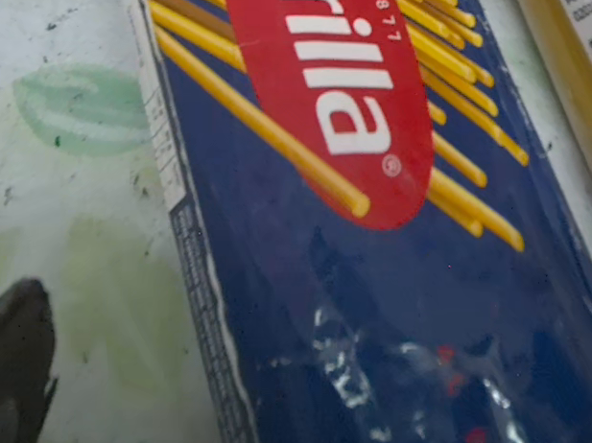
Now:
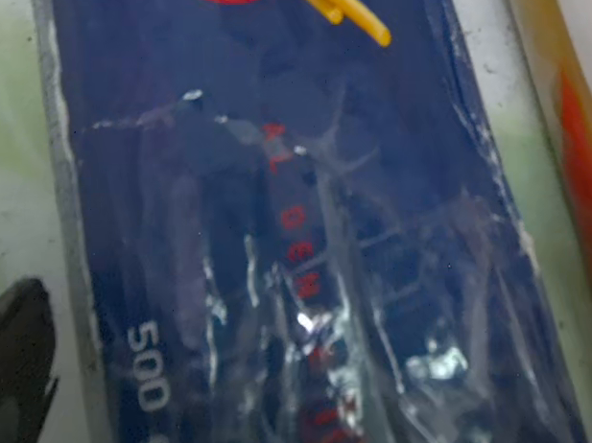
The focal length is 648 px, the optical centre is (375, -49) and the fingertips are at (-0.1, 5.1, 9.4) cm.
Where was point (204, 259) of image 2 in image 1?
out of view
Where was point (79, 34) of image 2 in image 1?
[244, 269]
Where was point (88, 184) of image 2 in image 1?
[270, 424]
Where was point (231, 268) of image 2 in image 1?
out of view
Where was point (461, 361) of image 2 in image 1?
out of view
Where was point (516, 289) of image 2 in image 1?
out of view
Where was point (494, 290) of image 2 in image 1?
out of view
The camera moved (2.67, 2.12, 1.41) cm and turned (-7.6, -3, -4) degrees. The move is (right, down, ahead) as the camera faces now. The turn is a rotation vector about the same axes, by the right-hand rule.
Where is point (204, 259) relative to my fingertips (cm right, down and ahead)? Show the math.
Match in image 1: out of view, so can't triangulate
Depth by eye ~ 8.5 cm
Right of the camera ~ -2.3 cm
Down from the camera ~ 3.8 cm
From the fingertips = (right, down, depth) - fingertips = (-2.3, 3.8, 8.5) - (-0.1, 5.1, 9.4) = (-2.2, -1.3, -0.9) cm
Would the fingertips close on that exact spot? maybe
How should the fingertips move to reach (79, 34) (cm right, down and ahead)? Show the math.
Match in image 1: (244, 269)
Lens distortion: small
Without the rotation = (244, 269) rotated by (7.6, 3, 4) degrees = (267, 158)
Parallax in x = 267 - 79 = 188 px
Pixels from centre = 267 - 375 = -108 px
Depth = (focal length * move right - pixels from centre * move ahead) / parallax = (648 * 2.67 - (-108) * 1.41) / 188 = (1730.16 - (-152.28)) / 188 = 1882.44 / 188 = 10.0 cm
Right of the camera = (x - centre x) * depth / focal length = (79 - 375) * 10.0 / 648 = -4.6 cm
Down from the camera = (y - centre y) * depth / focal length = (34 - (-49)) * 10.0 / 648 = 1.3 cm
From the fingertips = (right, down, depth) - fingertips = (-4.6, 1.3, 10.0) - (-0.1, 5.1, 9.4) = (-4.5, -3.8, 0.6) cm
Would the fingertips close on that exact spot? no
